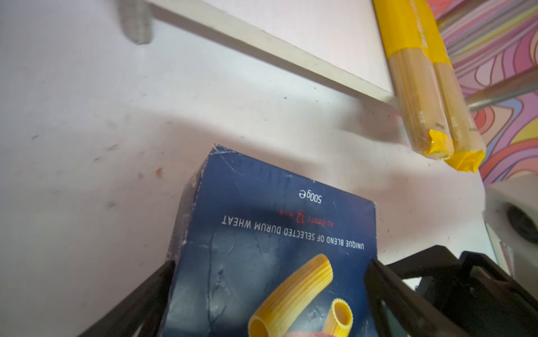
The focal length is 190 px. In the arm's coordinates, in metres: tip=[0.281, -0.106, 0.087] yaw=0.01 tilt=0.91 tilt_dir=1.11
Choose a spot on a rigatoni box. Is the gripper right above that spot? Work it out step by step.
Rigatoni box: at (273, 247)
Where the gripper would land: (266, 272)
Offset right in the image ≈ 0.005 m
Offset up in the image ≈ 0.011 m
Image right, in the arm's axes = (cos(yaw), sin(yaw)) = (cos(0.01), sin(0.01)) = (1.000, 0.010)
Image up, in the arm's axes = (-sin(yaw), cos(yaw)) = (-0.010, 1.000)
Move = offset right × image right + offset up × image up = 0.005 × (1.000, 0.010) + 0.011 × (-0.010, 1.000) = (0.005, 0.011) m
Target = tip + move = (0.281, -0.106) + (0.005, 0.011) = (0.286, -0.095) m
Distance to move = √(0.005² + 0.011²) = 0.012 m
Lined up (within 0.02 m)? 0.012 < 0.02, so yes
